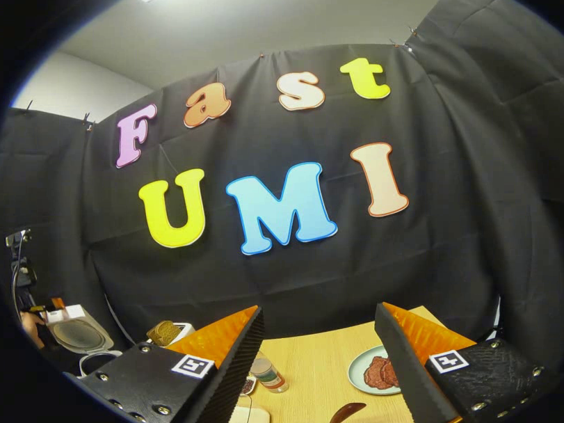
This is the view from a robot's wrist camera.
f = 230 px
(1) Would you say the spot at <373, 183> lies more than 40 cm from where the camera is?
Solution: Yes.
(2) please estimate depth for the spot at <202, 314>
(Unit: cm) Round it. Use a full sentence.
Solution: In camera coordinates, the spot at <202, 314> has a depth of 80 cm.
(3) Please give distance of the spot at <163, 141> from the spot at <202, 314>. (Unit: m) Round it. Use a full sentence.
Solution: The estimated distance from the spot at <202, 314> to the spot at <163, 141> is 0.86 m.
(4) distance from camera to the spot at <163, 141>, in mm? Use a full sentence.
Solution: Measured from the camera, the spot at <163, 141> is 886 mm away.
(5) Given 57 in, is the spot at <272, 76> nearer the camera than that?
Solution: Yes.
